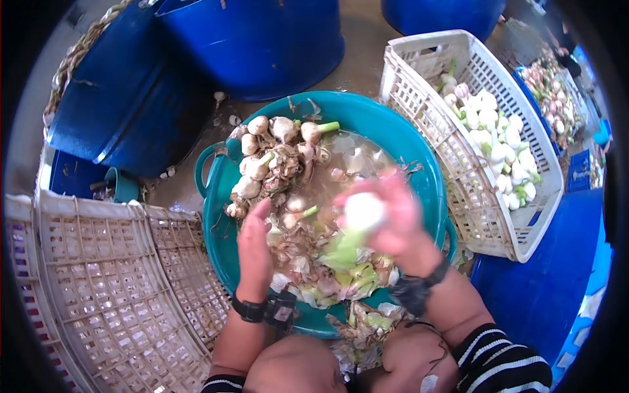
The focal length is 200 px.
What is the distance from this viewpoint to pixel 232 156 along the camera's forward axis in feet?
1.54

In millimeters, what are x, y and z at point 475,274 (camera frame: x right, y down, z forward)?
(537, 247, 460)

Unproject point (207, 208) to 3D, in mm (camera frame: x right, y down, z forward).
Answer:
(-252, 22, 441)

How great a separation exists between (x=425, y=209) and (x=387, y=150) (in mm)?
176

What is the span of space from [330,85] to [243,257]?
62.2cm

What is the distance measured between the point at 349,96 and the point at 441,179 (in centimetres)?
28.3

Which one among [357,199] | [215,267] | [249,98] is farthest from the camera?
[249,98]

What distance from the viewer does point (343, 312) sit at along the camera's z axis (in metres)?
0.41

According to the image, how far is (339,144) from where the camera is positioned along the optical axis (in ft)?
1.65

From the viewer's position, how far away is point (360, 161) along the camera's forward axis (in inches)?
19.47

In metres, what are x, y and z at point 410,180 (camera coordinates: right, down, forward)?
(0.247, -0.045, 0.458)

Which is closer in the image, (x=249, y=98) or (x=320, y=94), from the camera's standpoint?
(x=320, y=94)

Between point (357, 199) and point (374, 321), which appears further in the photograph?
point (374, 321)

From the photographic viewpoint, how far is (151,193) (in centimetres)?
68.7

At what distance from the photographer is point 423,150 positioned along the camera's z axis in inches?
15.41

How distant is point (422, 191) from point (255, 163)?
38.0 cm

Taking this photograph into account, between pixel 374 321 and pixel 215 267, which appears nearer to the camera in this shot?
pixel 374 321

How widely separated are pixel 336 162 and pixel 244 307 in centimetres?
38.5

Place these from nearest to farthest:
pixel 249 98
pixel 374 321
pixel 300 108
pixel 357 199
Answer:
pixel 357 199, pixel 374 321, pixel 300 108, pixel 249 98

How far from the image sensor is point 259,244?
0.847 ft

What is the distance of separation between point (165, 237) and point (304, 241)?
0.39m

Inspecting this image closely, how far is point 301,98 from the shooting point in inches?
17.29

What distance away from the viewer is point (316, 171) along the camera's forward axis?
496 millimetres
